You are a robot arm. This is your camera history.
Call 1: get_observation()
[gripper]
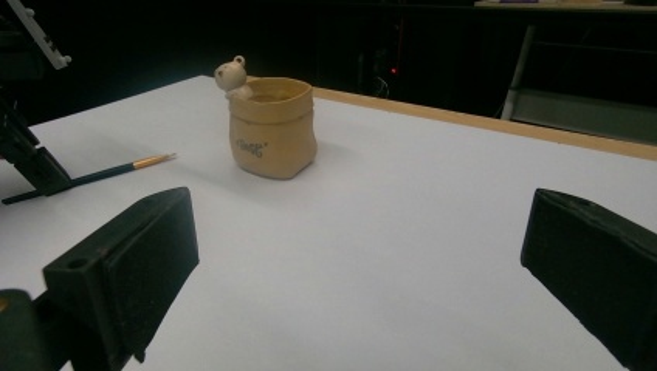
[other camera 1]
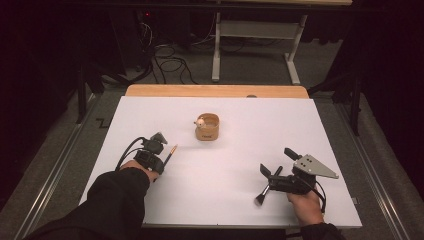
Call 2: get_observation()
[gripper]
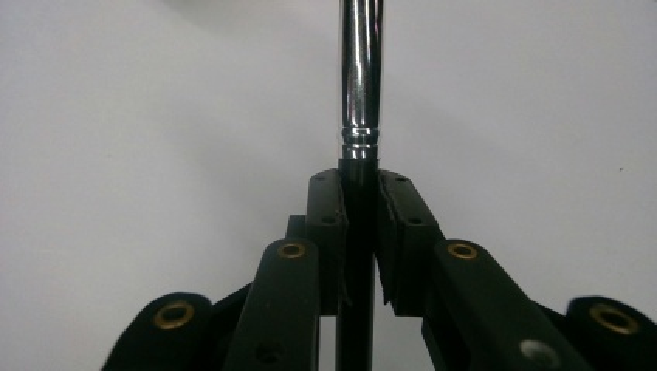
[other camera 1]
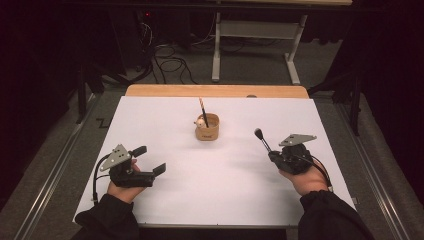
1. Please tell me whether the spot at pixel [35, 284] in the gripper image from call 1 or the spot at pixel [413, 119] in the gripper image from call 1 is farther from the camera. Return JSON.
{"value": "spot at pixel [413, 119] in the gripper image from call 1"}
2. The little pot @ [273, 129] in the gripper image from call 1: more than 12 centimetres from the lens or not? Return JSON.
{"value": true}
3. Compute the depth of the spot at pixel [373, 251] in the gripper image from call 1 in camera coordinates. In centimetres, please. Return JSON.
{"value_cm": 23.5}
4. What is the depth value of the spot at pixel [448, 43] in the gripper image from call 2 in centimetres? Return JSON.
{"value_cm": 23.0}
